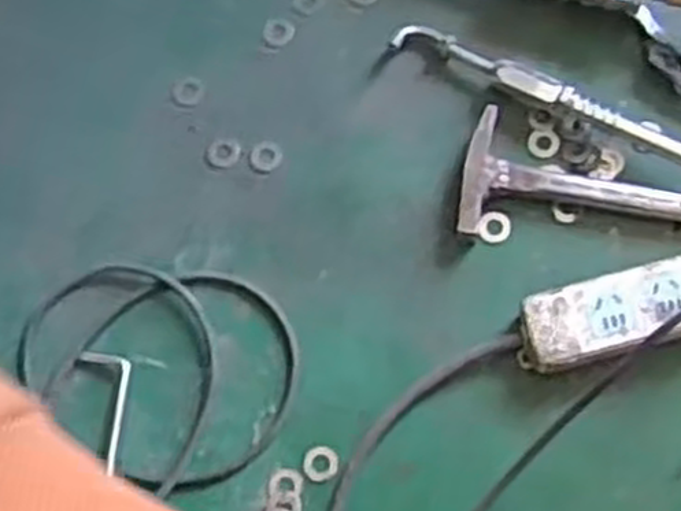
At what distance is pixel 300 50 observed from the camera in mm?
851

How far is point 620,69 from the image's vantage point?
0.807 m

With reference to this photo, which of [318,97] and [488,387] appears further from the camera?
[318,97]

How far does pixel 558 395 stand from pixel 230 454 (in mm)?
230

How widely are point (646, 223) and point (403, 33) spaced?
9.26 inches

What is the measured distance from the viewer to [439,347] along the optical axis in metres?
0.760

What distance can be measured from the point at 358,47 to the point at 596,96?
0.190 m

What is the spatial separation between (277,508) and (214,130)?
0.940ft

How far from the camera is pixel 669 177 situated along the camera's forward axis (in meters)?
0.777

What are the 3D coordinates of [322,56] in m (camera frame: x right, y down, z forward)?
(-0.013, -0.155, 0.846)

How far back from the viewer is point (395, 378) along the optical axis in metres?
0.758

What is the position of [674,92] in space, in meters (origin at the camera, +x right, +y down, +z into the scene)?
(0.255, -0.125, 0.794)

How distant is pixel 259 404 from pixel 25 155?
0.258 meters

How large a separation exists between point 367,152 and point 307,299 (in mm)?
120

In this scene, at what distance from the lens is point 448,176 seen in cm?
79.3

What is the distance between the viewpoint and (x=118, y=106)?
84.6cm

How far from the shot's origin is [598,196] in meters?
0.769

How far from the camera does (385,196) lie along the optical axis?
80.5 centimetres

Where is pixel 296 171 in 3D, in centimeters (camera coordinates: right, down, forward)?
(-3.2, -6.3, 82.4)

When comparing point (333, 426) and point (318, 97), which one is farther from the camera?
point (318, 97)

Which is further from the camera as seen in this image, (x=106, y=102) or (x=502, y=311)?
(x=106, y=102)
